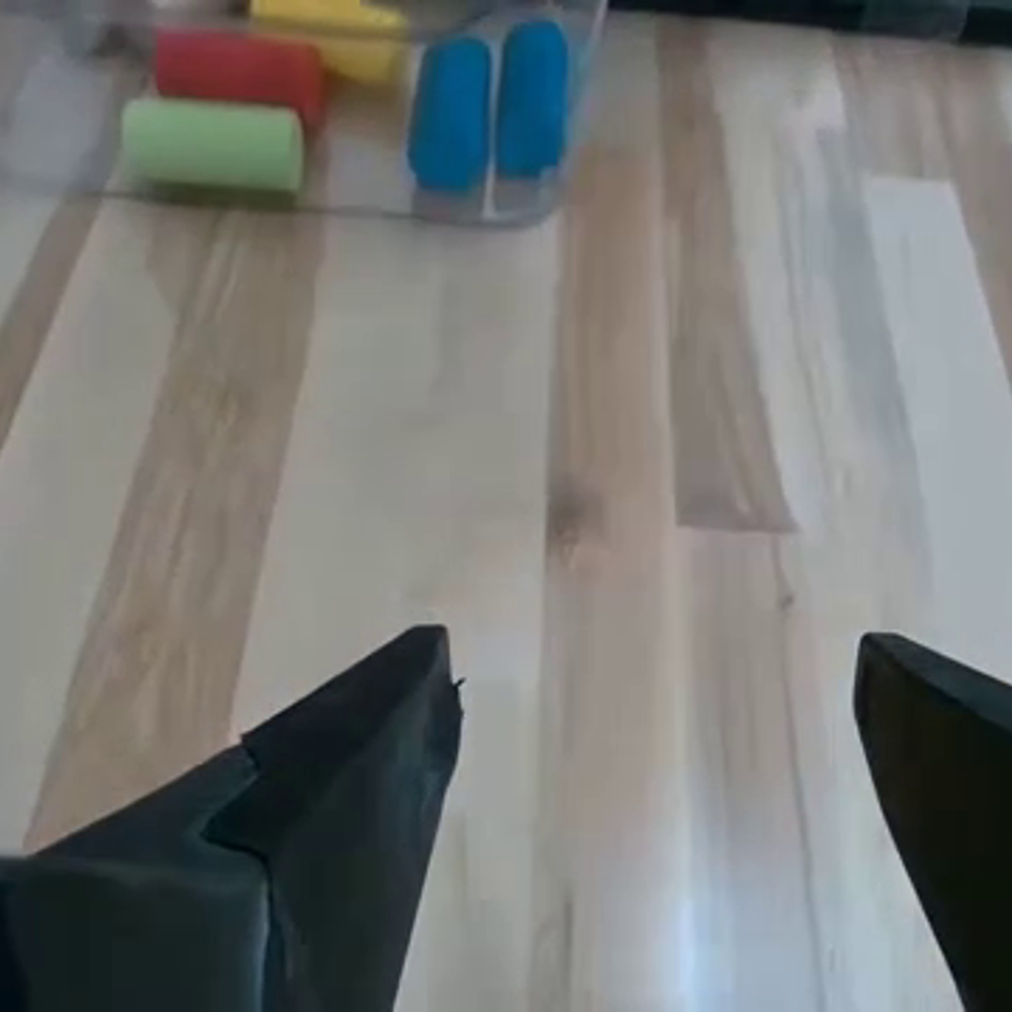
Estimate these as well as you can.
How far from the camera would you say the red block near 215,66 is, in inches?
It's about 13.6in away.
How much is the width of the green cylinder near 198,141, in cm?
Roughly 2.8cm.
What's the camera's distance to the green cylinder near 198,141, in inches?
Depth: 13.1in.
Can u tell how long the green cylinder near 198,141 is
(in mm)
Around 65mm long.
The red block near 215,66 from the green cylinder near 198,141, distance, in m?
About 0.037m apart.
